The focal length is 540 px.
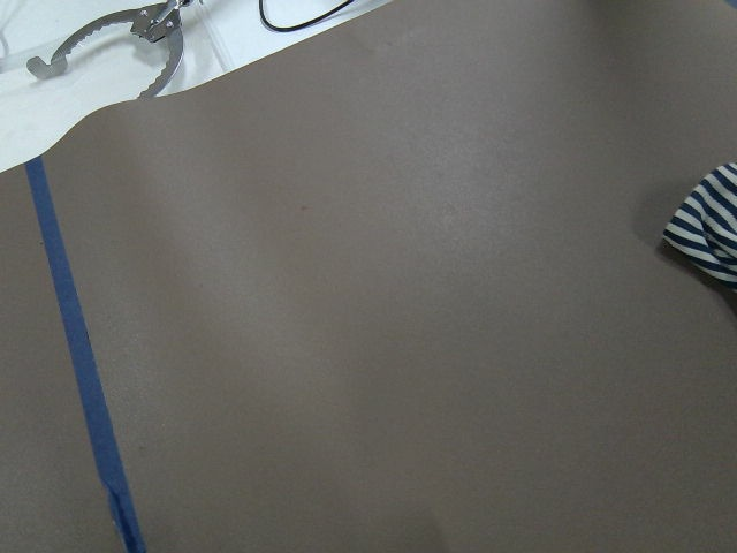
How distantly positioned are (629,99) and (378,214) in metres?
0.147

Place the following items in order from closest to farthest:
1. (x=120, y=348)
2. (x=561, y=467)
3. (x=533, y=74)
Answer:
(x=561, y=467) → (x=120, y=348) → (x=533, y=74)

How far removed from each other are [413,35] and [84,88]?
335 millimetres

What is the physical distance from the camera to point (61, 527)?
0.685 ft

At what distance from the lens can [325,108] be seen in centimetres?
30.1

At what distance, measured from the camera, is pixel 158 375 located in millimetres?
235

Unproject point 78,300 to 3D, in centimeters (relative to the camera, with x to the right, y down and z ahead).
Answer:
(-14.0, 1.0, 25.8)

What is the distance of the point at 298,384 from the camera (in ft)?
0.744

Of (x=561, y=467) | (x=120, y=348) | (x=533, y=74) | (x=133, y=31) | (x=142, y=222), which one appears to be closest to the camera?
(x=561, y=467)

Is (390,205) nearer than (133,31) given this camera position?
Yes

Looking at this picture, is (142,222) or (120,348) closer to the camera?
(120,348)

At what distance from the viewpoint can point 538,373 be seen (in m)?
0.218

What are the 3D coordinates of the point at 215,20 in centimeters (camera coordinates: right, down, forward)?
(-14.8, -25.2, 51.9)

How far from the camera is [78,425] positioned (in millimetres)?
228

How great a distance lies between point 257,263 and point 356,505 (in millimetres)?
119

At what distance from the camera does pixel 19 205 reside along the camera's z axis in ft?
0.952

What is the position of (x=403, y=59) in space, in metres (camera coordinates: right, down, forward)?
(0.020, -0.129, 0.313)

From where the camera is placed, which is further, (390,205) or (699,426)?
(390,205)

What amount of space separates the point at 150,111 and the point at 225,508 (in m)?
0.227

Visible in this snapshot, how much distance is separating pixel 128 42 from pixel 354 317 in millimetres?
431

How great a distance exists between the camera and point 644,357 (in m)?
0.215

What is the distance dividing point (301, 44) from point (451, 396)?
234 millimetres

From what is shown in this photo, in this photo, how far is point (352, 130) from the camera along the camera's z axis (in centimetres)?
29.1
